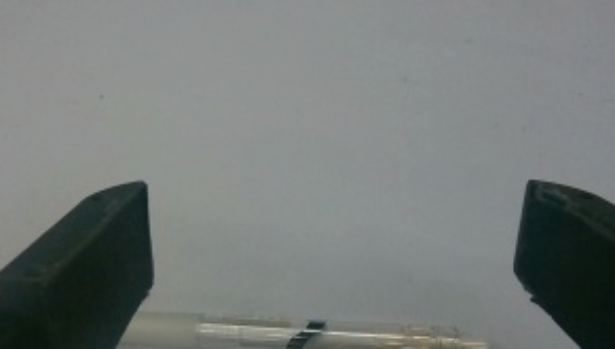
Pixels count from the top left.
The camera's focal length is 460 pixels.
What is the range offset of pixel column 68, row 161 behind the pen seen at column 330, row 339 in centimetres? Roughly is fine. Digits only.
7
the camera and pixel column 214, row 182 less than 31 cm apart?
Yes
Camera-to-pixel column 584, row 39 range in centimetres? Roughly is fine. Digits only.
27
